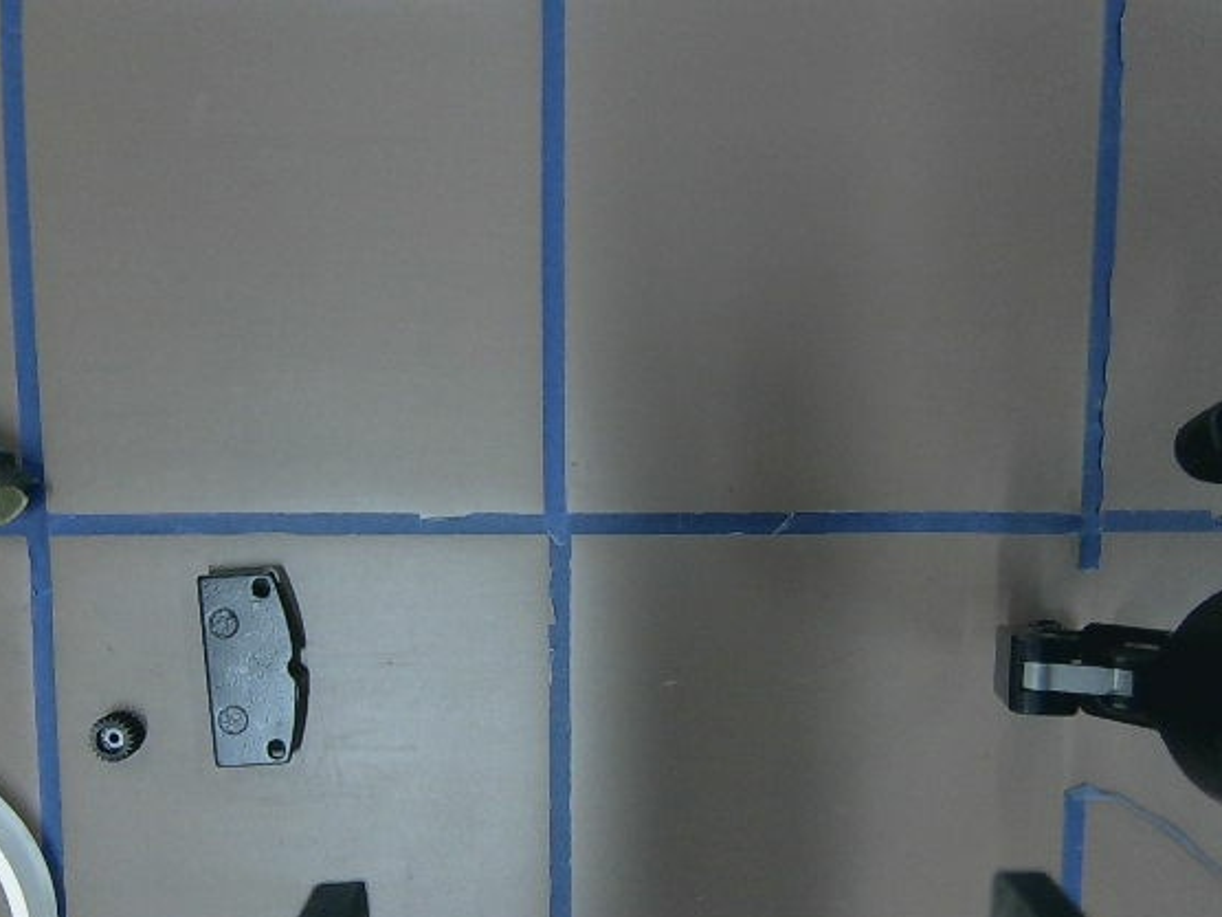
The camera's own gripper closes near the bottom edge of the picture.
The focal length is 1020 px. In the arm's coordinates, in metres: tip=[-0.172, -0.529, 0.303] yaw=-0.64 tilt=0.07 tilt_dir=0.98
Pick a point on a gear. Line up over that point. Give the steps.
Gear: pixel (117, 735)
Going straight down, the gripper lands at: (630, 624)
Gap right in the picture ≈ -0.238 m
Gap up in the picture ≈ -0.047 m
Picture right, in the arm's axes = (cos(yaw), sin(yaw)) = (cos(-0.64), sin(-0.64)) = (0.802, -0.597)
Picture up, in the arm's axes = (-sin(yaw), cos(yaw)) = (0.597, 0.802)
Move = gap right · picture right + gap up · picture up = -0.238 · (0.802, -0.597) + (-0.047) · (0.597, 0.802) = (-0.219, 0.104) m
New position = tip + move = (-0.172, -0.529) + (-0.219, 0.104) = (-0.391, -0.425) m
Length of the move = √((-0.219)² + 0.104²) = 0.242 m
Lined up before moving (within 0.02 m)? 0.242 ≥ 0.02, so no
